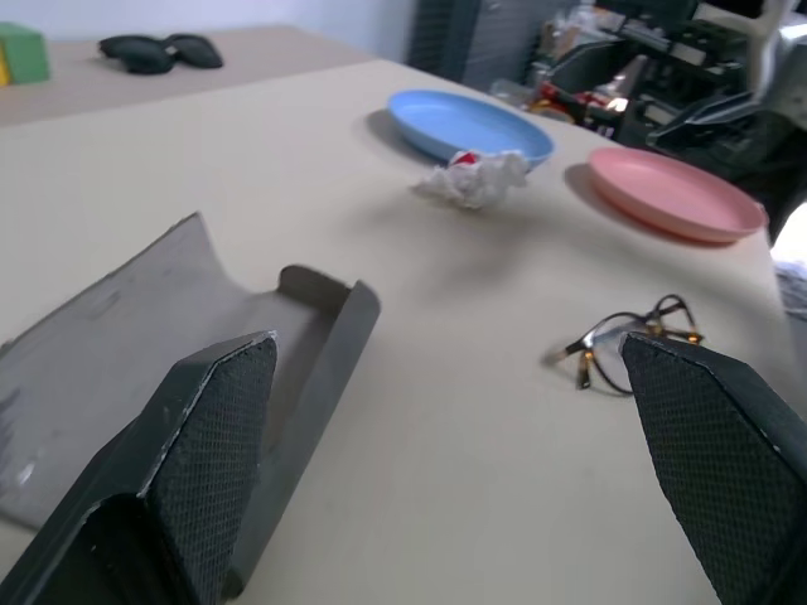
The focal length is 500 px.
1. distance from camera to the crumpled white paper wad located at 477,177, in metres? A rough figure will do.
0.42 m
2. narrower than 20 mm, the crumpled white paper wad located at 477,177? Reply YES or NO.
NO
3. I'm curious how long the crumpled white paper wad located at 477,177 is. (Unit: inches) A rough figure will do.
3 in
